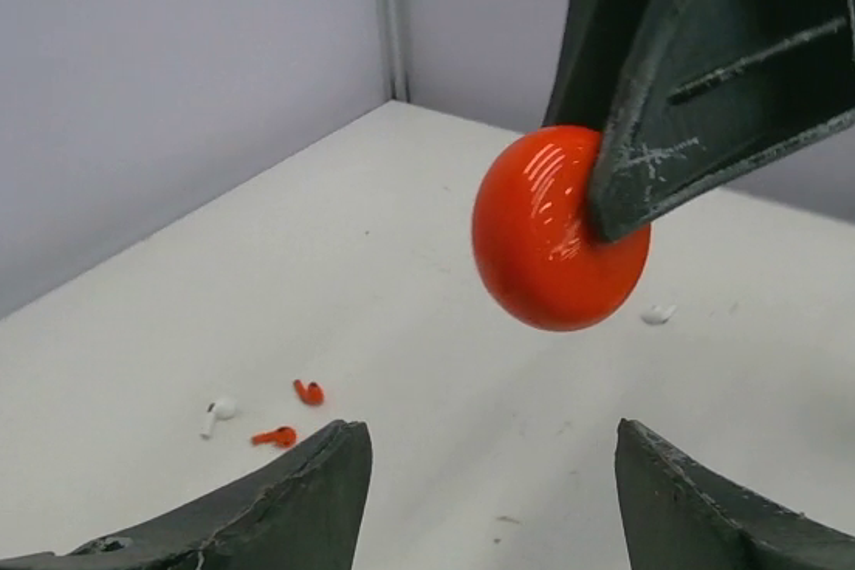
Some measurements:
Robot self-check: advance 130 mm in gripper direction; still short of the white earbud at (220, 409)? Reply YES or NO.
YES
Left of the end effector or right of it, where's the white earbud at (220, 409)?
left
